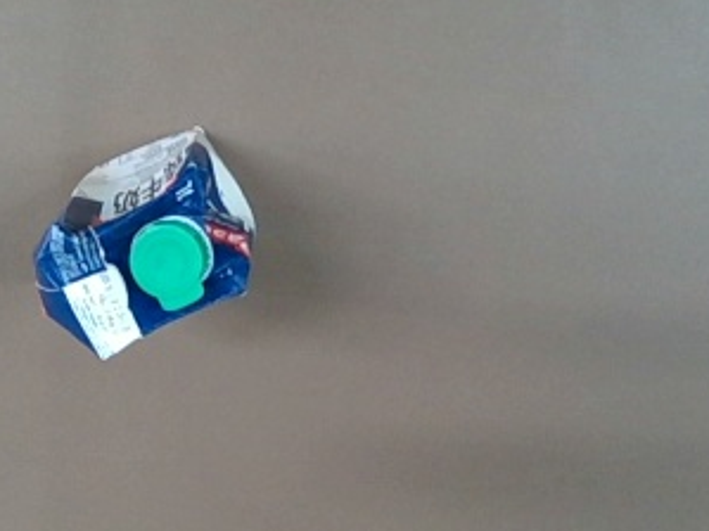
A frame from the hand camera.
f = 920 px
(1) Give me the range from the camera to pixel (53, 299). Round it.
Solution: 37 centimetres
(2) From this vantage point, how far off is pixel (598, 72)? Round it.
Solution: 57 centimetres
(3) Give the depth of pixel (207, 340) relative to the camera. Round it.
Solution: 57 centimetres
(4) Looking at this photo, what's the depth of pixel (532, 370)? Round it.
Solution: 60 centimetres
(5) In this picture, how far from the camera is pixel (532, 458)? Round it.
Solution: 61 centimetres
